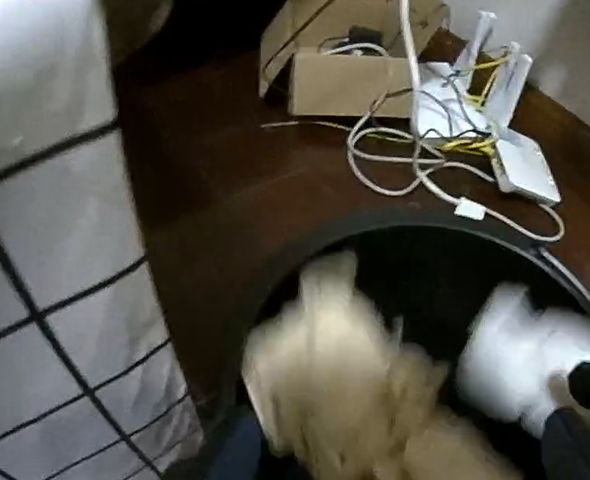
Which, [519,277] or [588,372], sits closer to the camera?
[588,372]

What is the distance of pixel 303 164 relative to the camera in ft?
2.284

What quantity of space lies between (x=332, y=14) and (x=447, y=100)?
29.0 cm

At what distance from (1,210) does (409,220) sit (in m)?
0.250

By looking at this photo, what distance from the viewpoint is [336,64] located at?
0.690 m

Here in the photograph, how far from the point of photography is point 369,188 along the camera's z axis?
66.8 centimetres

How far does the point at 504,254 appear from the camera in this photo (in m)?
0.289

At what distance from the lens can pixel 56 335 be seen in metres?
0.109

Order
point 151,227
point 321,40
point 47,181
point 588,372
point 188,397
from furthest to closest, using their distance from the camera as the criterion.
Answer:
point 321,40 → point 151,227 → point 188,397 → point 588,372 → point 47,181

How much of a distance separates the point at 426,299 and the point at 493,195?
0.393 m

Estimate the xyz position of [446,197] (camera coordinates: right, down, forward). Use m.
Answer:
(0.210, -0.062, 0.644)

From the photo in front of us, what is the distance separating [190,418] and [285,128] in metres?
0.615

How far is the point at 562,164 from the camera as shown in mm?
738

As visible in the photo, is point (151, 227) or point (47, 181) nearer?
point (47, 181)

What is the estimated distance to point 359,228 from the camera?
0.944 ft

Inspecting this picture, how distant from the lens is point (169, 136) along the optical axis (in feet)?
2.383

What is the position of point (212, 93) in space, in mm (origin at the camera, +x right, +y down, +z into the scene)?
(-153, -257, 809)

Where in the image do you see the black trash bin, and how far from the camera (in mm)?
(574, 295), 260 mm

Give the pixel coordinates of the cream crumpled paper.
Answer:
[380, 420]
